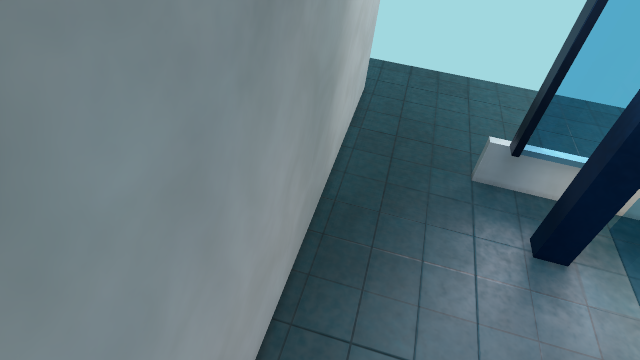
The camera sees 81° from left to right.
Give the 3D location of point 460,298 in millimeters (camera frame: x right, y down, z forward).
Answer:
(754, 636, 2005)

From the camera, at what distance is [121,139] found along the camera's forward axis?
482mm

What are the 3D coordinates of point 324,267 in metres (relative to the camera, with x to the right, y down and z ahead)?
(0.025, 0.486, 2.077)

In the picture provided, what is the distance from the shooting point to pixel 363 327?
72.41 inches

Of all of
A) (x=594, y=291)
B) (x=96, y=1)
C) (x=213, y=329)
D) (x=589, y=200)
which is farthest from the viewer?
(x=594, y=291)

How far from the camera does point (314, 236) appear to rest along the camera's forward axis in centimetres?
223.3

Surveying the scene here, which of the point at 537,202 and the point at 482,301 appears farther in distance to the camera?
the point at 537,202

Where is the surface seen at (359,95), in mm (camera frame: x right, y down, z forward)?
(357, -763, 3373)

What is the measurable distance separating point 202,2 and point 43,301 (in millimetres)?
464

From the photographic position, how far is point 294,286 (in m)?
1.974

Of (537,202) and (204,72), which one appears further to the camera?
(537,202)

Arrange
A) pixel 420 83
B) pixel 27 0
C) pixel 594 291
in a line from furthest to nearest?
pixel 420 83
pixel 594 291
pixel 27 0

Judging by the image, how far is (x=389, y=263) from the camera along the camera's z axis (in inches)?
84.02

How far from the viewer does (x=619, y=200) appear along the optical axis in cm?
185.9

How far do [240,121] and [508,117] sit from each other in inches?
128.65

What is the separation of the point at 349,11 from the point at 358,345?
1622mm

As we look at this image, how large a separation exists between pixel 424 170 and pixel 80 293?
8.376 feet

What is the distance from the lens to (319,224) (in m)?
2.305

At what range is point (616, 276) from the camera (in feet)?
7.225

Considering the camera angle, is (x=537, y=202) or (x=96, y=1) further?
(x=537, y=202)

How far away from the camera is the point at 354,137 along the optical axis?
9.890ft

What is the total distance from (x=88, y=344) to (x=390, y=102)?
325.4 cm

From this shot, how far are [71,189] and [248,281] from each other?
893 mm
